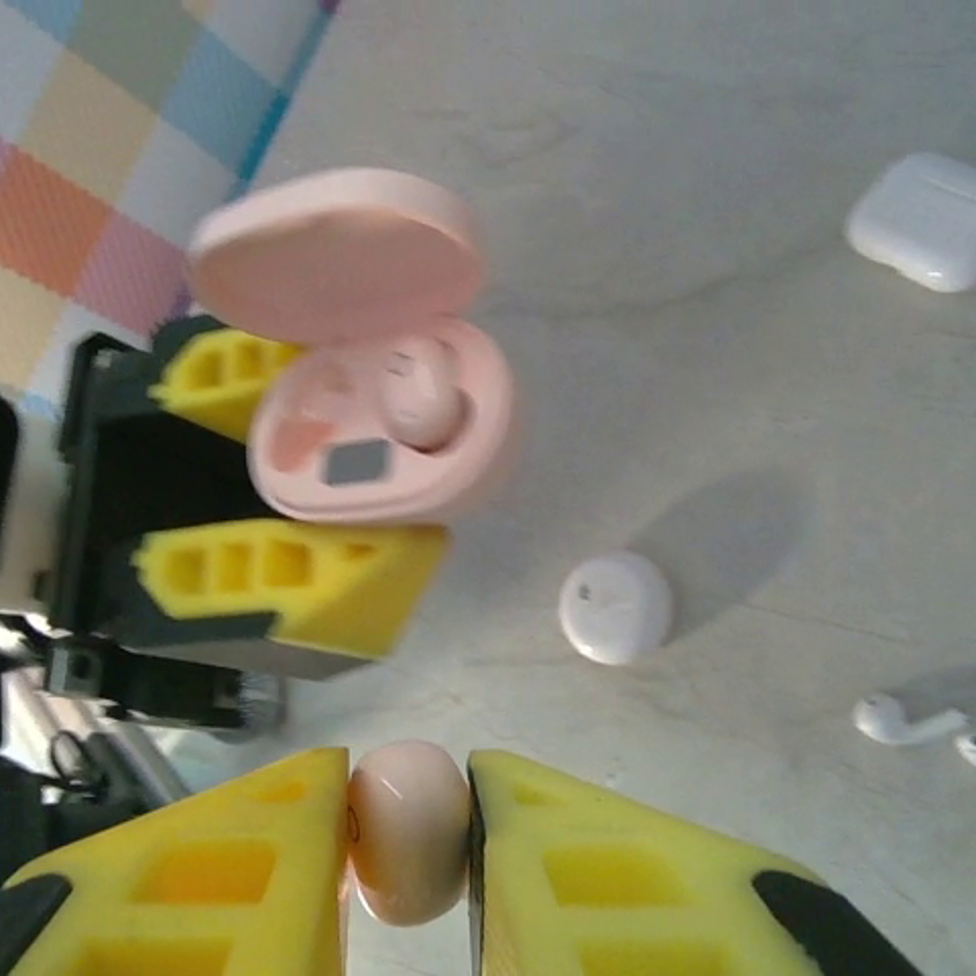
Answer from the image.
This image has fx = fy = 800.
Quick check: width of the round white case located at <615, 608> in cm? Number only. 5.0
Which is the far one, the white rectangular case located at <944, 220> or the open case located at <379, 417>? white rectangular case
